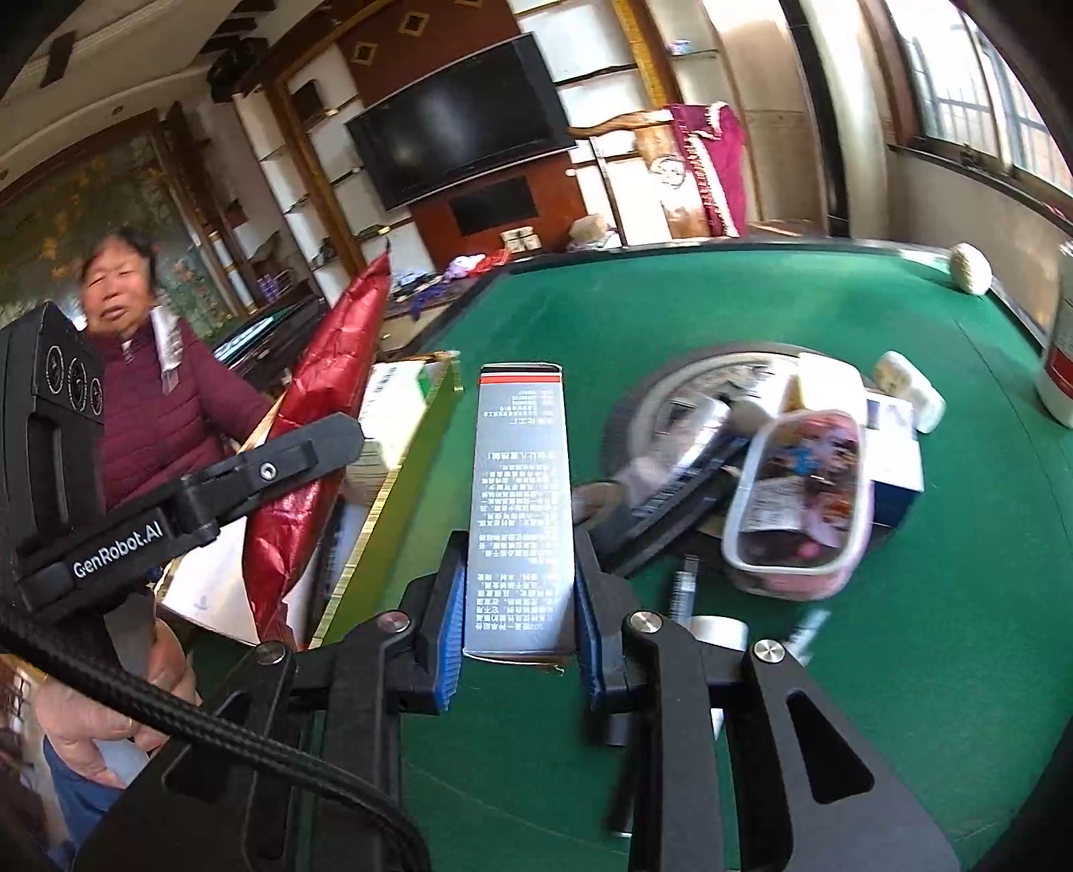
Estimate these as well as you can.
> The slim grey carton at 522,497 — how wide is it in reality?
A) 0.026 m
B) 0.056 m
A)
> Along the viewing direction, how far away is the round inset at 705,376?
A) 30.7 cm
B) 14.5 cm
A)
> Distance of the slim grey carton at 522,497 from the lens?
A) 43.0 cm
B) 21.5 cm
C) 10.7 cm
C)
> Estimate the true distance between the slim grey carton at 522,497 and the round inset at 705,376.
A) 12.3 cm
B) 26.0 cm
B)
